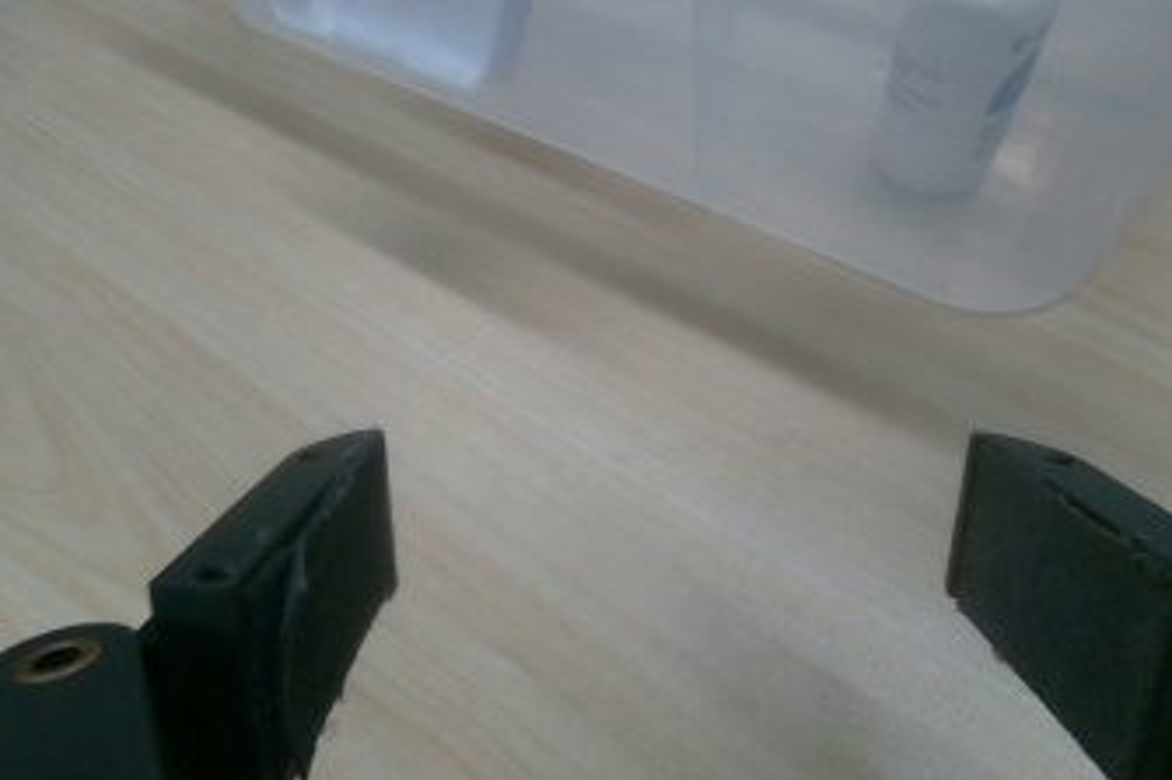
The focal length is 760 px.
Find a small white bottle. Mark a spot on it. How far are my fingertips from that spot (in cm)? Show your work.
Where the fingertips would meet: at (660, 463), depth: about 11.2 cm
Small white bottle: at (956, 96), depth: about 16.9 cm
Ahead = object depth - fingertip depth = 16.9 - 11.2 = 5.7 cm
Right of the fingertips: about 7.1 cm
Down from the fingertips: about -7.9 cm
Distance = sqrt(ahead^2 + right^2 + down^2) = sqrt(5.7^2 + 7.1^2 + (-7.9)^2) = 12.1 cm
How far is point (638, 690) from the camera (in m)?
0.14
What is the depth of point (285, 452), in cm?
18.0
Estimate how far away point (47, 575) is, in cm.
17.0
